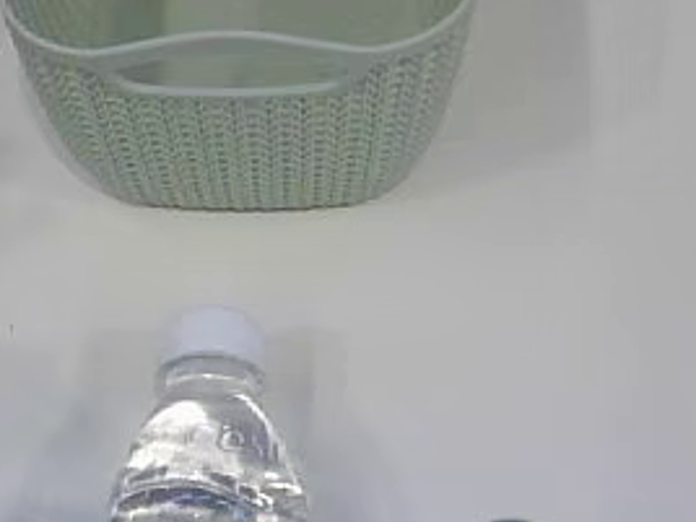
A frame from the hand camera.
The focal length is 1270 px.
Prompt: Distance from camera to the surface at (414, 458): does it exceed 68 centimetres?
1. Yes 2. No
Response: 2

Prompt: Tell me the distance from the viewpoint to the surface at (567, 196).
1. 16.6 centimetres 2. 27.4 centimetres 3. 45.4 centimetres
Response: 3

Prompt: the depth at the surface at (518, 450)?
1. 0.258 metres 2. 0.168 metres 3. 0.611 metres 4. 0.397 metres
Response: 4

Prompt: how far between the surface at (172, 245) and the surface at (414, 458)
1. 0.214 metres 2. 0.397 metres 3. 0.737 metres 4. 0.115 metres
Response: 4

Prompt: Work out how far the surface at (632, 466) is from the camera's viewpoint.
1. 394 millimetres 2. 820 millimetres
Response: 1

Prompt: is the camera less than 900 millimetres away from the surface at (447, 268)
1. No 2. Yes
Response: 2

